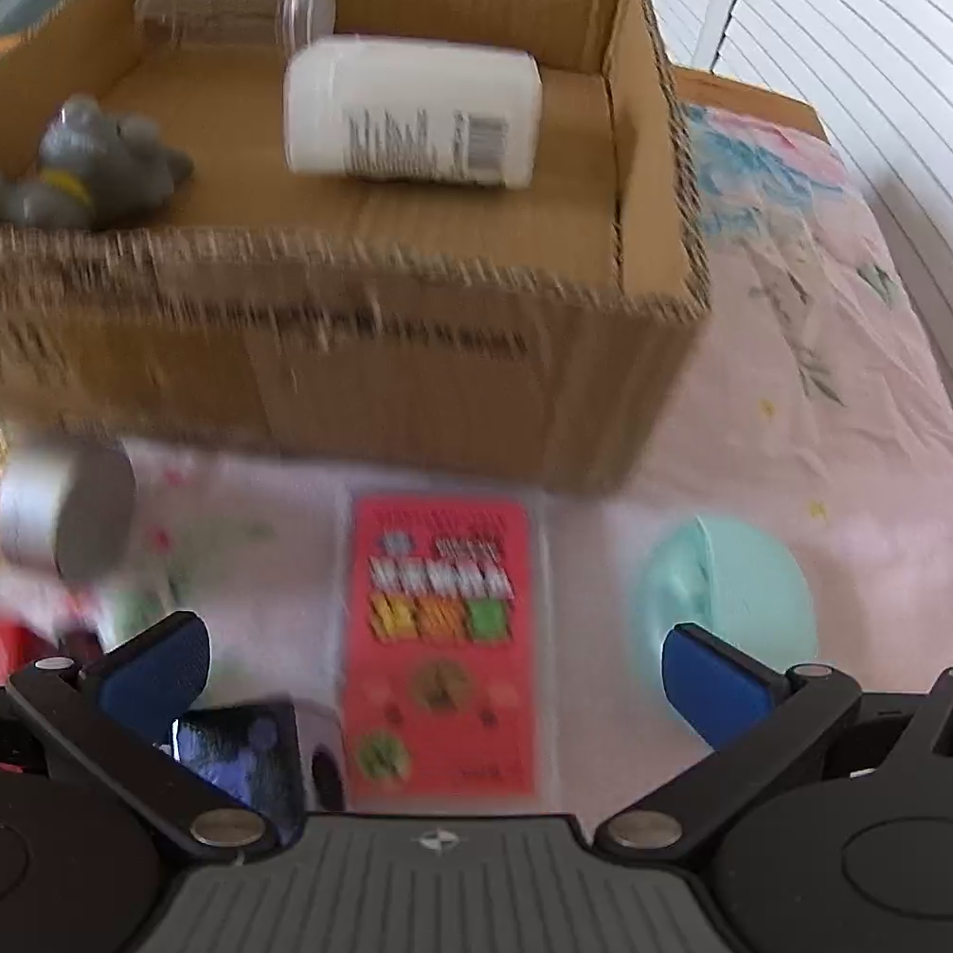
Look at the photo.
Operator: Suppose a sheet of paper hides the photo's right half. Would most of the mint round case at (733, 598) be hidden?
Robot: Yes
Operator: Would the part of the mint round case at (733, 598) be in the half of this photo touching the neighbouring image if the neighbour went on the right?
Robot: Yes
